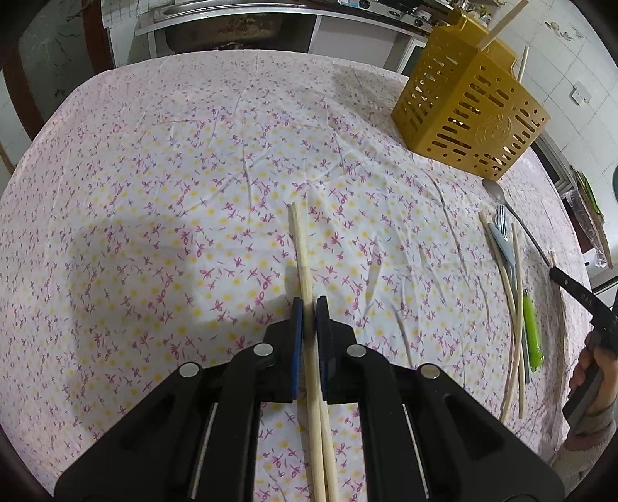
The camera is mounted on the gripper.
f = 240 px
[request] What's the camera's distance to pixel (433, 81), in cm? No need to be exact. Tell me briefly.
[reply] Measured from the camera, pixel (433, 81) is 16cm away.
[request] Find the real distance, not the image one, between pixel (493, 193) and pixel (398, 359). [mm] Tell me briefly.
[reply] Measured point to point, pixel (493, 193) and pixel (398, 359) are 232mm apart.
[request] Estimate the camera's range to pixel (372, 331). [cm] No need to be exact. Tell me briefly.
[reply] Looking through the camera, pixel (372, 331) is about 13cm away.
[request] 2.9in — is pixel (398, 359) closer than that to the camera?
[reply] No.
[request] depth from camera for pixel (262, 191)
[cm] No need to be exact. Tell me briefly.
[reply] Relative to the camera, pixel (262, 191) sits at a depth of 16cm.
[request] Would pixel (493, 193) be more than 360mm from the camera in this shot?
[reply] No.
